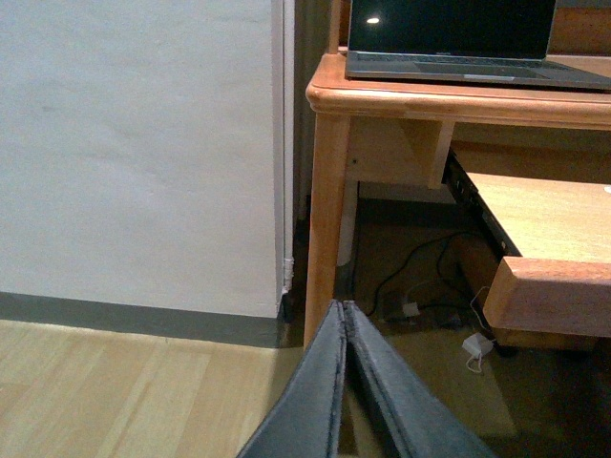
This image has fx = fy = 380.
Prompt: Point to a plug, then give the depth in mm.
Response: (474, 345), 1021 mm

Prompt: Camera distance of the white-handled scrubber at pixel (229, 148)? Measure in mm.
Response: not found

Prompt: Looking at this photo, what's the depth of the point at (503, 404)? Measure in mm.
Response: 909 mm

